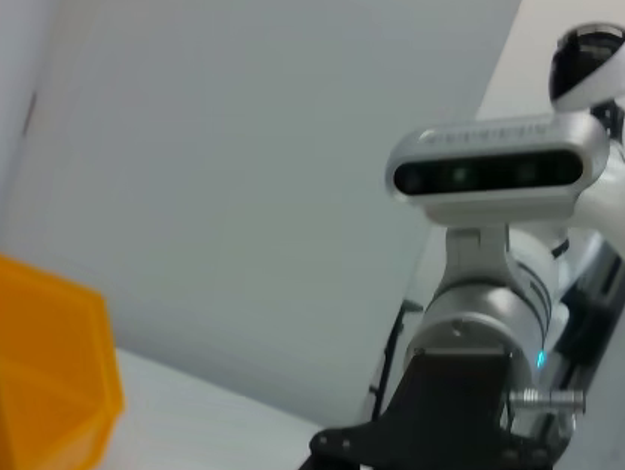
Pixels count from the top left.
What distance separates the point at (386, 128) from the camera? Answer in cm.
Roughly 85.6 centimeters.
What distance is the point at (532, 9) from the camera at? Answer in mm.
Roughly 2644 millimeters from the viewpoint.
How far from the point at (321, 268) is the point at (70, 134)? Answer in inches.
Around 10.8 inches, point to point.
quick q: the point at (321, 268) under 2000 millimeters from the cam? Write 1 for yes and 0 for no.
1
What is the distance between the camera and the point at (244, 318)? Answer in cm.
Approximately 88.3 centimeters.
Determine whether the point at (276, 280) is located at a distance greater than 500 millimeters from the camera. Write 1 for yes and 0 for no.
1
